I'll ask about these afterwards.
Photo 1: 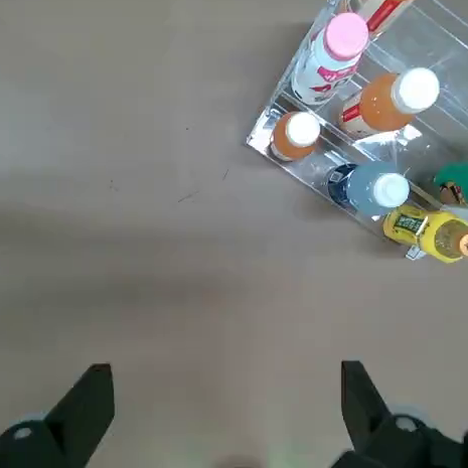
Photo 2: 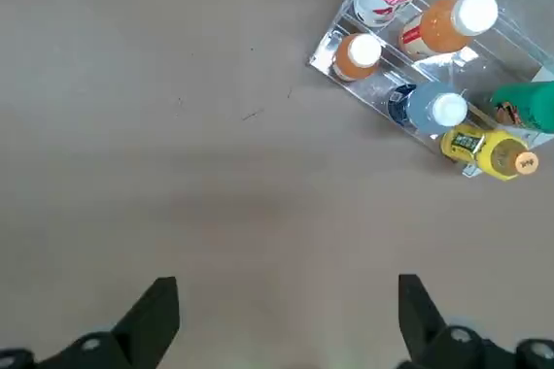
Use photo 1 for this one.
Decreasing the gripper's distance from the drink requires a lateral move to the right.
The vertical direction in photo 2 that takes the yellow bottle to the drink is up.
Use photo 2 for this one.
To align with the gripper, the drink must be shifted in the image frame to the left.
